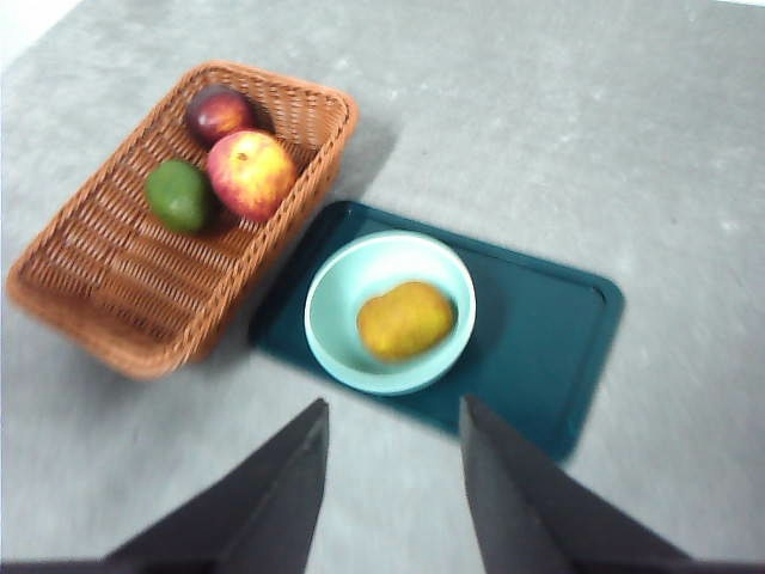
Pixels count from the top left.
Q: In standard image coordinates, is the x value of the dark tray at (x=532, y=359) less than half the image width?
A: No
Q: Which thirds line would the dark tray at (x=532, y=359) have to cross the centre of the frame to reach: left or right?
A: Left
